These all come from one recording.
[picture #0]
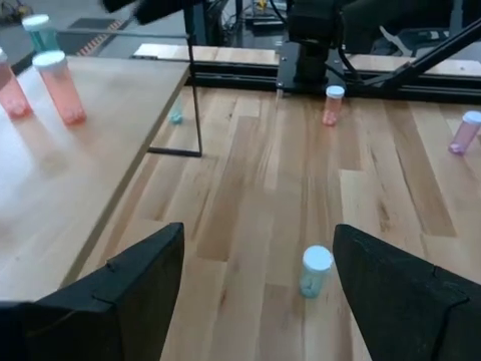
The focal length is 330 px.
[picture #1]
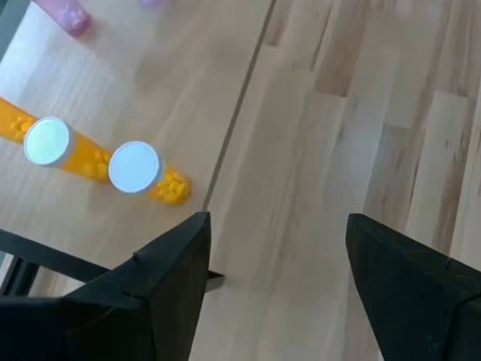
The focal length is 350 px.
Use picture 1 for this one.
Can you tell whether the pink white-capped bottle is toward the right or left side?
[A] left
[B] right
A
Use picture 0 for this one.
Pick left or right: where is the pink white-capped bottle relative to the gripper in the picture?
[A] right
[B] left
B
